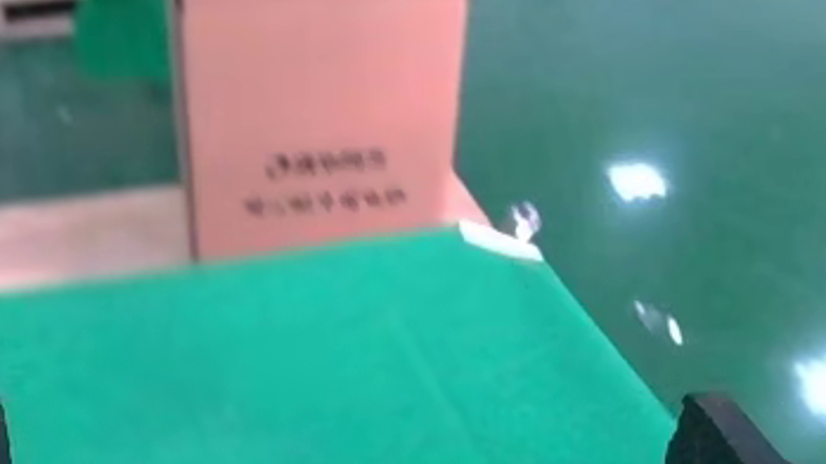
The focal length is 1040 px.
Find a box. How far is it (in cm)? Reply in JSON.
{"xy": [318, 15], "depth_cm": 139.9}
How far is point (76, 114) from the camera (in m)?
2.627
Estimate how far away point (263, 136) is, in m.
1.486
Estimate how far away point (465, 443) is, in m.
0.727
